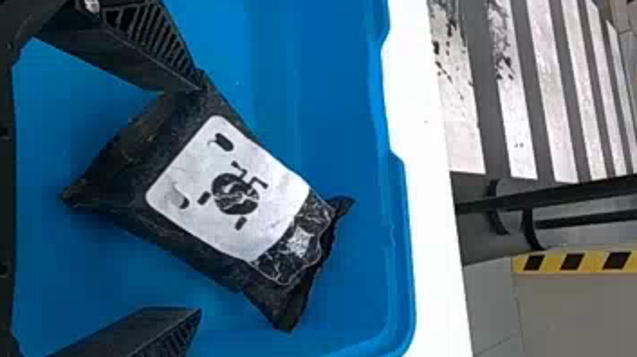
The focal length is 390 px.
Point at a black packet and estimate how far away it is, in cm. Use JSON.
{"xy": [184, 179], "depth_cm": 18.0}
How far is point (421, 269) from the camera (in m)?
0.368
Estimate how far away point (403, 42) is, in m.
0.401
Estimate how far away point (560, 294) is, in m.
1.974
